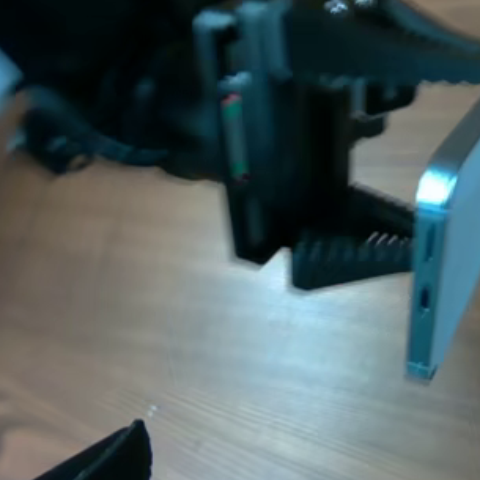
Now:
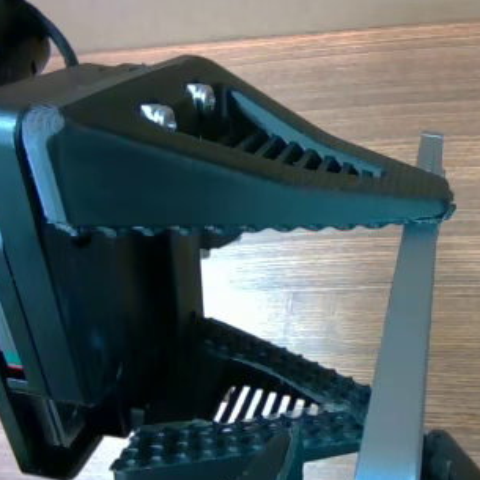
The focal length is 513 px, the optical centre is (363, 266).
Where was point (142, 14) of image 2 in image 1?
out of view
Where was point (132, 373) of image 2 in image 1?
[309, 213]
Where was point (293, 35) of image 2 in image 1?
out of view
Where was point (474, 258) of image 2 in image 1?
out of view
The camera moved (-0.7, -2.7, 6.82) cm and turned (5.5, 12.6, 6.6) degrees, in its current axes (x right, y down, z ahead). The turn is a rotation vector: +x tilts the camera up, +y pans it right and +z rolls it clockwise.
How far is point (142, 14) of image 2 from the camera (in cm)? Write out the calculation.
Match in image 1: out of view, so can't triangulate
Estimated depth ≈ 53.4 cm
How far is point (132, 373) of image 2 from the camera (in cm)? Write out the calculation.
Match in image 1: (309, 213)
Lens distortion: small
Without the rotation = (309, 213) rotated by (-5.5, -12.6, -6.6) degrees = (188, 275)
Shift in y = 275 − 373 = -98 px
Pixels from centre = 275 − 266 = 9 px
Depth = (focal length × move down − pixels from centre × move ahead) / shift = (513 × (-2.7) − 9 × 6.82) / (-98) = (-1385.1 − 61.38) / (-98) = -1446.48 / (-98) = 14.8 cm
